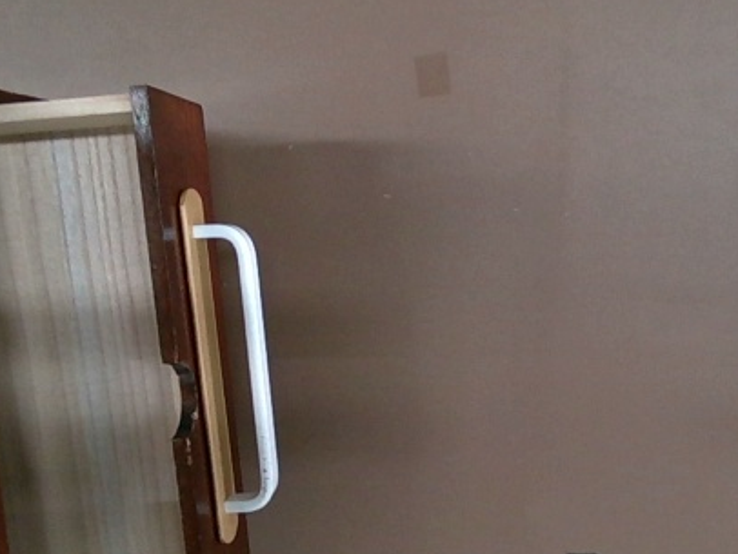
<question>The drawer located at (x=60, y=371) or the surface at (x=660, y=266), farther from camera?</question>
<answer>the surface at (x=660, y=266)</answer>
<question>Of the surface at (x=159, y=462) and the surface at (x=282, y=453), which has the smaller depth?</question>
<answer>the surface at (x=159, y=462)</answer>
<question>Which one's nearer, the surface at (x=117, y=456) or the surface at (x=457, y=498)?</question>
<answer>the surface at (x=117, y=456)</answer>
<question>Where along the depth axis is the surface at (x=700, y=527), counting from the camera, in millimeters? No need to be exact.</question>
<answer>around 528 mm</answer>
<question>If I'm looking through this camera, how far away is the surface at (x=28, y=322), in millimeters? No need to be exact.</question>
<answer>around 408 mm</answer>
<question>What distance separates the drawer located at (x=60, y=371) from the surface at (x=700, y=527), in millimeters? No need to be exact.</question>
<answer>around 474 mm</answer>
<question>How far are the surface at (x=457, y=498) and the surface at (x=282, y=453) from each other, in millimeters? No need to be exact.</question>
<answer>around 145 mm</answer>
